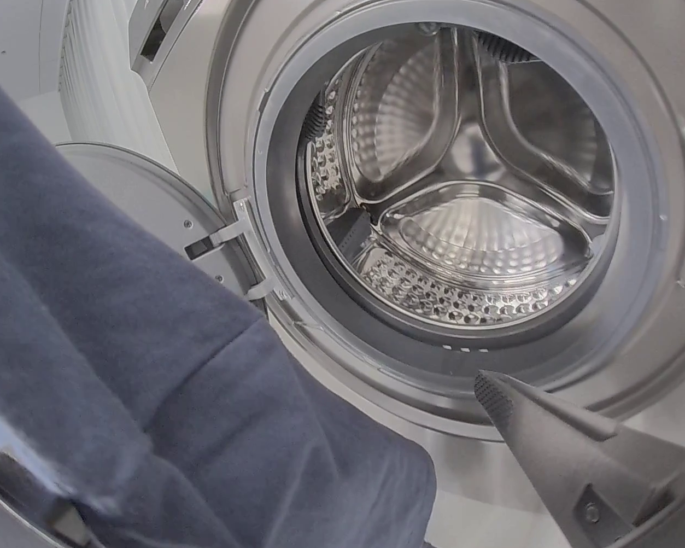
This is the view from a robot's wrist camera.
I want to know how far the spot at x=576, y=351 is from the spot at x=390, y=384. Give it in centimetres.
19.6 centimetres.

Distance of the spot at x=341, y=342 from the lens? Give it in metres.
0.322 metres.

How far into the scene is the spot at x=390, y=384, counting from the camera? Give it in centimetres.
31.5 centimetres.

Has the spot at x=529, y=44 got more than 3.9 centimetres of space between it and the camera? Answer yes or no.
Yes.

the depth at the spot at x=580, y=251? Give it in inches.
14.7 inches.

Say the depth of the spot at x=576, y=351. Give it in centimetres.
16.9 centimetres.

